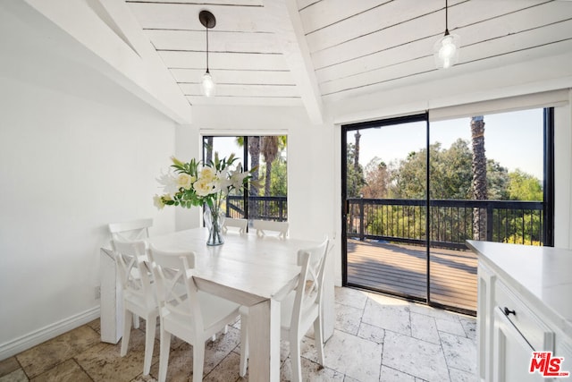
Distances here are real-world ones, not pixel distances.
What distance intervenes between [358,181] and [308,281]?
4.76 feet

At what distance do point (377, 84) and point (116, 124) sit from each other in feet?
9.32

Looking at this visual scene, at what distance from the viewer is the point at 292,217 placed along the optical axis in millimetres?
2912

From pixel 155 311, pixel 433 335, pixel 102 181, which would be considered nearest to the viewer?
pixel 155 311

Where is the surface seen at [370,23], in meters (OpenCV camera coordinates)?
(0.68, -1.34, 1.70)

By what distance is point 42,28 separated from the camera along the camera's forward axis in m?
1.22

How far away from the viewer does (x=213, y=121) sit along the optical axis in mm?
2936

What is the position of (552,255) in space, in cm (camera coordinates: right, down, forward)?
(136, 33, 108)

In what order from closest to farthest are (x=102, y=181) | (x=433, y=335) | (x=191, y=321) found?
(x=191, y=321) → (x=433, y=335) → (x=102, y=181)

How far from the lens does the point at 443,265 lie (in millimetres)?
3059

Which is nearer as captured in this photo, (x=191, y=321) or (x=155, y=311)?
(x=191, y=321)

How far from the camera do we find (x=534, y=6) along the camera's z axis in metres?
1.46

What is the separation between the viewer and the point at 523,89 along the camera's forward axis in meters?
1.77

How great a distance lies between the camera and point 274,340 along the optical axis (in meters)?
1.00

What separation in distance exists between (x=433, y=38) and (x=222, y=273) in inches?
94.3

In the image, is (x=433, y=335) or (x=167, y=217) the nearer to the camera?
(x=433, y=335)

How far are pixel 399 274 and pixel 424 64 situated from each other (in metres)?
2.55

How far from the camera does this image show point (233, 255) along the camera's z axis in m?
1.54

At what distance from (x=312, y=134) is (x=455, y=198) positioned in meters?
2.10

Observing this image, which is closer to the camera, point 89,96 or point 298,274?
point 298,274

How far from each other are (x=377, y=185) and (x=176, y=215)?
9.36 ft

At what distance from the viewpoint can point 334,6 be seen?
5.27 ft

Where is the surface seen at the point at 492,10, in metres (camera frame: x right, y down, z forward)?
(1.47, -1.29, 1.51)
